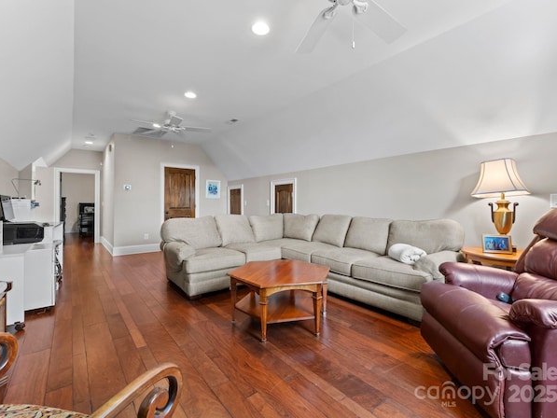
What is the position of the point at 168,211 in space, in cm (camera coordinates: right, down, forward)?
(-268, 6, 624)

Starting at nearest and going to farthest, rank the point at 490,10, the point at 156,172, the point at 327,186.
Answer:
the point at 490,10 < the point at 327,186 < the point at 156,172

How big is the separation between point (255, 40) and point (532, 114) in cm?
273

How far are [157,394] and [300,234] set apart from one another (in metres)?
3.71

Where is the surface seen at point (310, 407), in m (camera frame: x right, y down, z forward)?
(0.18, 1.10, 1.41)

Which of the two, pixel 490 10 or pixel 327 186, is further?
pixel 327 186

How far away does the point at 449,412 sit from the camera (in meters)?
1.37

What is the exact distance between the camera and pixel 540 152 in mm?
2459

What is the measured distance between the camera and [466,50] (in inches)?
90.3

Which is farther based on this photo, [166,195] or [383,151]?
[166,195]

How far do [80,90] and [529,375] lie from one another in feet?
16.8

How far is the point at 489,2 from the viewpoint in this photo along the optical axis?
1917 mm

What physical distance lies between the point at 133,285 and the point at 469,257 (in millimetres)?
4042

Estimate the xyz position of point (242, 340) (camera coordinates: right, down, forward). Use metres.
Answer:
(-0.30, 1.09, 2.13)

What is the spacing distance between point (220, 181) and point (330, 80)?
4568mm

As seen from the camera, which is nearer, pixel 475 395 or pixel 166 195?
pixel 475 395

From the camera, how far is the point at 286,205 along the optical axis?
17.8ft

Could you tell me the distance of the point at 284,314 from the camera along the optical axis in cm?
226

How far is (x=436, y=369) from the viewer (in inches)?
68.2

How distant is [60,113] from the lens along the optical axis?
3805 millimetres

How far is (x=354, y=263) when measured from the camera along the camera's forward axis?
9.45 feet

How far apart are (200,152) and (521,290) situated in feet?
21.5

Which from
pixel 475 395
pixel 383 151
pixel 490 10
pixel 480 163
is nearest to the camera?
pixel 475 395
